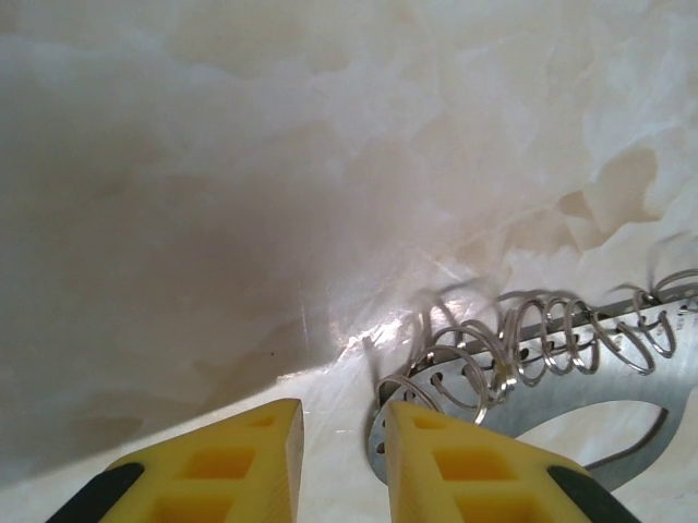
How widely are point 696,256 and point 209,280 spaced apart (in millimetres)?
167

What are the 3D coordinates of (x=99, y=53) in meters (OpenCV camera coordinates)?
(-0.043, -0.037, 0.075)

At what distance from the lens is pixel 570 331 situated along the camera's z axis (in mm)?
135

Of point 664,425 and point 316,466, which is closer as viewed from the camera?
point 316,466

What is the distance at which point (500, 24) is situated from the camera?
3.99 inches

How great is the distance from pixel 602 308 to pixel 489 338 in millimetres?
47

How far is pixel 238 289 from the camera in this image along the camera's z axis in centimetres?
9.5

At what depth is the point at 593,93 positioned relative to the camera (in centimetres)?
11.7

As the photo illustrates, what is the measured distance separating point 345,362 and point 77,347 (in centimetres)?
6.0

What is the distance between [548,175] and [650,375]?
0.098 metres

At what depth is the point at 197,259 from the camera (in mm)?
90

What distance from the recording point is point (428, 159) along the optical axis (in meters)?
0.104

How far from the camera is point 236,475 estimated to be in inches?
2.89

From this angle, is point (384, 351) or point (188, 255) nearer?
point (188, 255)

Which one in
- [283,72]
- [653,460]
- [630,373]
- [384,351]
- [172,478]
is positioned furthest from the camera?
[653,460]

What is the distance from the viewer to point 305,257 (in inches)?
3.90

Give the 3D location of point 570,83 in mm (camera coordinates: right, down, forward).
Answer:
(61, -48, 113)
